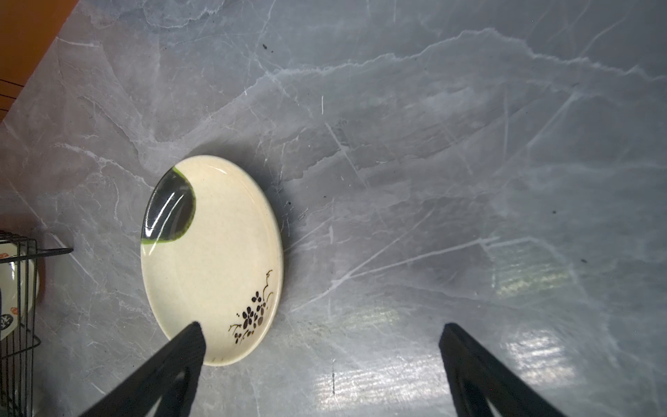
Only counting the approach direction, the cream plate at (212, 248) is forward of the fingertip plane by 4.0 inches.
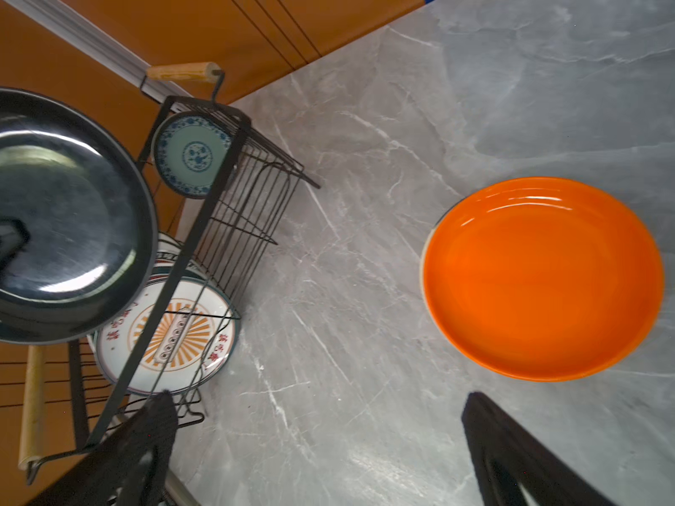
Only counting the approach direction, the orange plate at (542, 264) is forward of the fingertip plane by 5.6 inches.
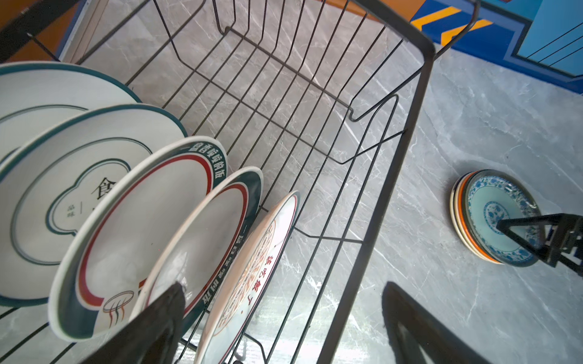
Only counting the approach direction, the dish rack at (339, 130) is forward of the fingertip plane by 11.5 inches.
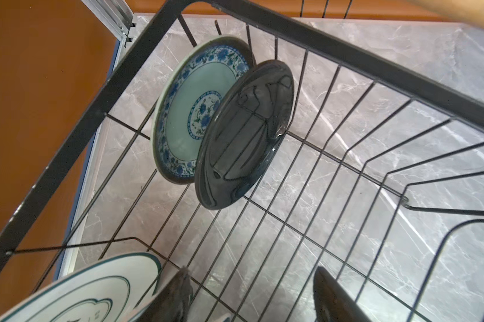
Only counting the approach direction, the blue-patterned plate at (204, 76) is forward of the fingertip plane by 5.5 inches.
